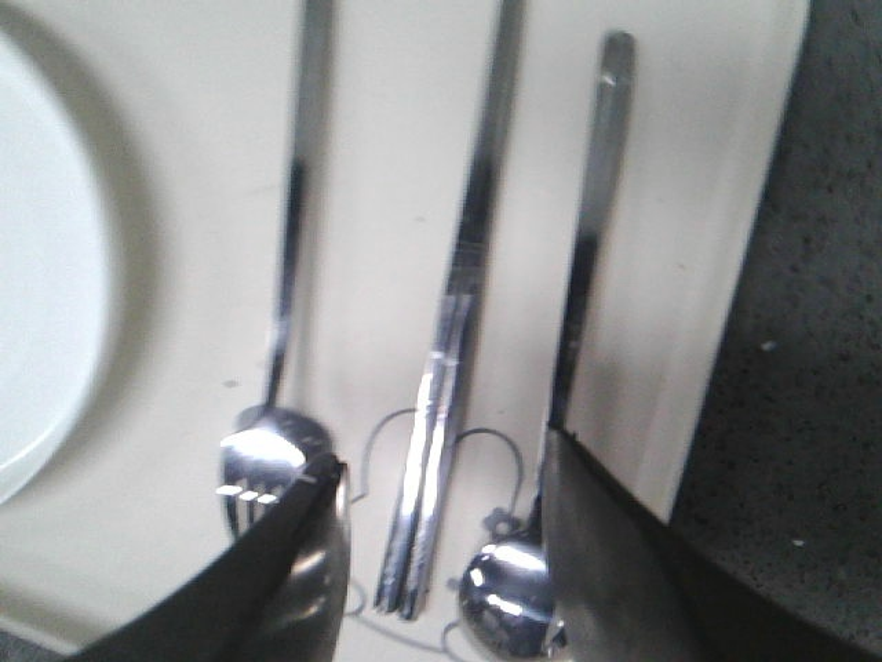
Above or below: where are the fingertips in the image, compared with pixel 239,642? above
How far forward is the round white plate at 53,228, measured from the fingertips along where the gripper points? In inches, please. 4.6
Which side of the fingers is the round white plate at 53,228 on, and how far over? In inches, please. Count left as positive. +5.0
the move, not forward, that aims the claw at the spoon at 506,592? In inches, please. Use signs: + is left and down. (-0.7, +3.0)
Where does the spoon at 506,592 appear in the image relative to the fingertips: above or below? below
